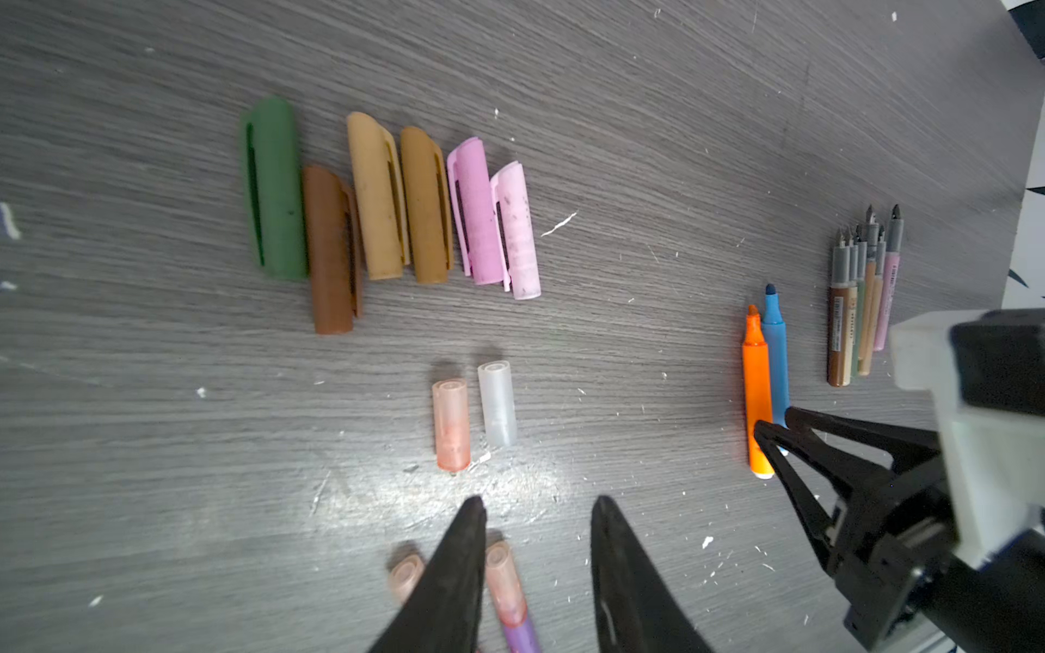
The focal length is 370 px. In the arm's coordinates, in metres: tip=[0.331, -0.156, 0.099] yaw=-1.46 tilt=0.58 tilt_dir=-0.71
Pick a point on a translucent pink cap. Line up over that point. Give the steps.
Translucent pink cap: at (448, 390)
Spot straight below the gripper: (456, 419)
Gap right in the image ≈ -0.003 m
Gap up in the image ≈ 0.012 m
Image right, in the arm's axes = (cos(yaw), sin(yaw)) = (cos(-1.46), sin(-1.46)) = (0.111, -0.994)
Image up, in the arm's axes = (-sin(yaw), cos(yaw)) = (0.994, 0.111)
Move = gap right · image right + gap up · image up = -0.003 · (0.111, -0.994) + 0.012 · (0.994, 0.111) = (0.012, 0.004) m
Goal = tip + move = (0.331, -0.156) + (0.012, 0.004) = (0.343, -0.152) m
Distance to move = √(0.012² + 0.004²) = 0.013 m
Lined up before the move (within 0.02 m)? 0.013 < 0.02, so yes
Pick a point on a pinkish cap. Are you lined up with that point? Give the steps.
Pinkish cap: at (506, 182)
Spot straight below the gripper: (456, 419)
Gap right in the image ≈ 0.023 m
Gap up in the image ≈ 0.100 m
Image right, in the arm's axes = (cos(yaw), sin(yaw)) = (cos(-1.46), sin(-1.46)) = (0.111, -0.994)
Image up, in the arm's axes = (-sin(yaw), cos(yaw)) = (0.994, 0.111)
Move = gap right · image right + gap up · image up = 0.023 · (0.111, -0.994) + 0.100 · (0.994, 0.111) = (0.102, -0.012) m
Goal = tip + move = (0.331, -0.156) + (0.102, -0.012) = (0.433, -0.168) m
Distance to move = √(0.102² + (-0.012)²) = 0.103 m
Lined up (within 0.02 m)? 0.103 ≥ 0.02, so no
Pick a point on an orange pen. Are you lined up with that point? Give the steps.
Orange pen: at (756, 350)
Spot straight below the gripper: (456, 419)
Gap right in the image ≈ 0.205 m
Gap up in the image ≈ 0.014 m
Image right, in the arm's axes = (cos(yaw), sin(yaw)) = (cos(-1.46), sin(-1.46)) = (0.111, -0.994)
Image up, in the arm's axes = (-sin(yaw), cos(yaw)) = (0.994, 0.111)
Move = gap right · image right + gap up · image up = 0.205 · (0.111, -0.994) + 0.014 · (0.994, 0.111) = (0.037, -0.202) m
Goal = tip + move = (0.331, -0.156) + (0.037, -0.202) = (0.368, -0.358) m
Distance to move = √(0.037² + (-0.202)²) = 0.205 m
Lined up (within 0.02 m)? 0.205 ≥ 0.02, so no
